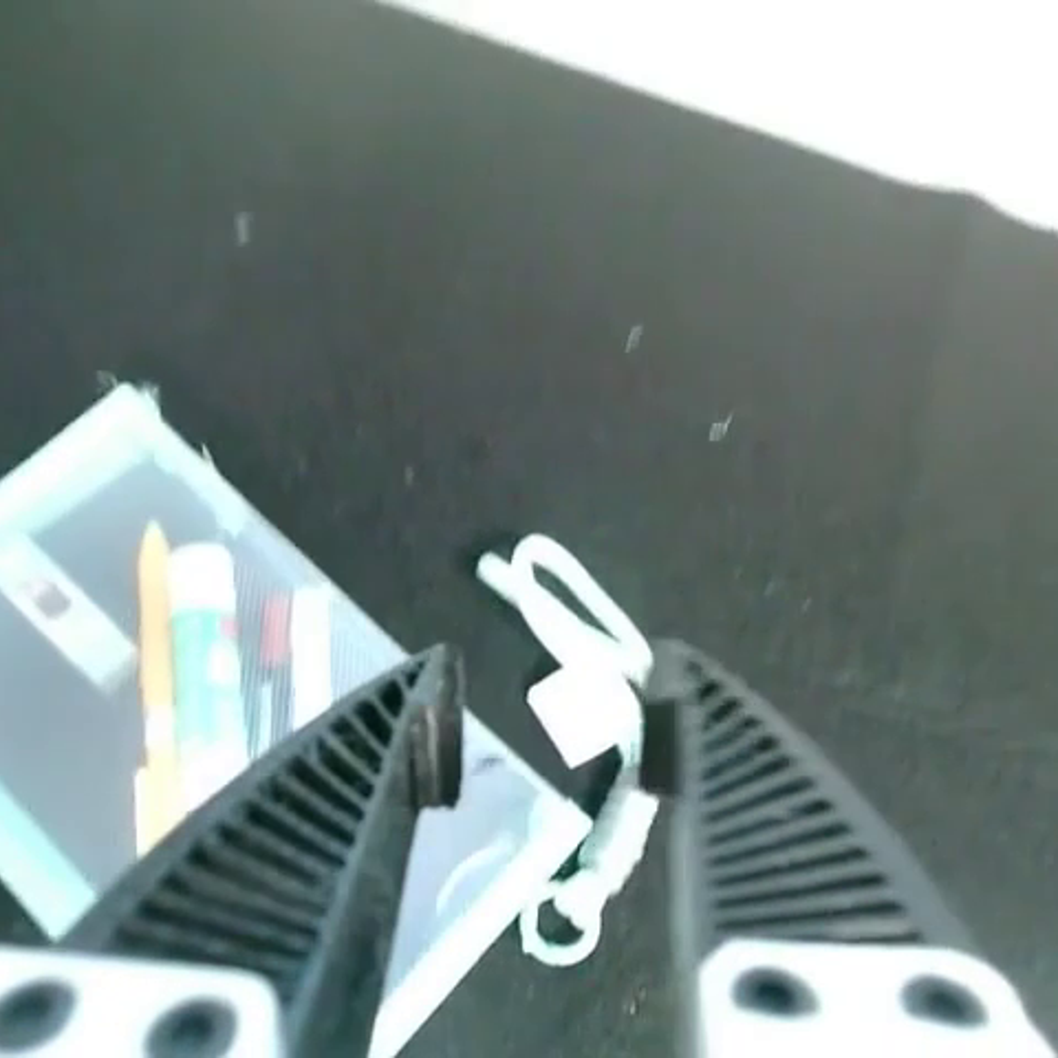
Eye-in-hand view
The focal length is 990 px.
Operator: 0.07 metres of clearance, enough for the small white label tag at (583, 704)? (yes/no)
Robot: Yes
